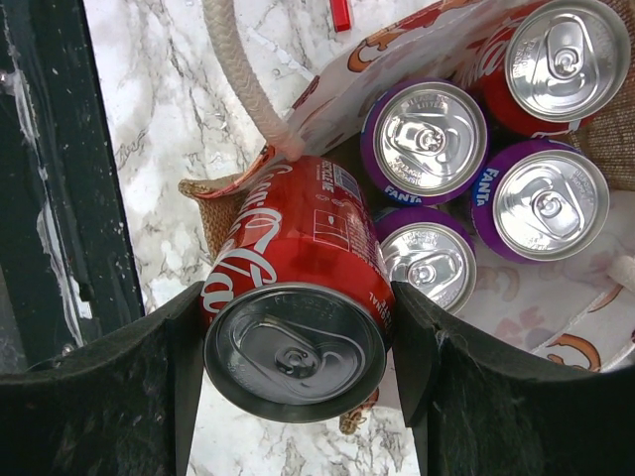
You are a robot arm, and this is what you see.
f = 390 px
Prompt: I'm wondering whether the purple beverage can at x=424, y=133 is less wide than 40 mm.
Response: no

Prompt: Compare the depth of the red cola can at x=299, y=299 and the canvas bag at x=561, y=311. Which is farther?
Response: canvas bag

Prompt: Ignore everything else; how wide is the red cola can at x=299, y=299? Give it in millimeters. Number only.
Response: 57

Prompt: What's the distance to the purple beverage can at x=424, y=133 from the camera position? Give it in millimeters. Number only.
Response: 187

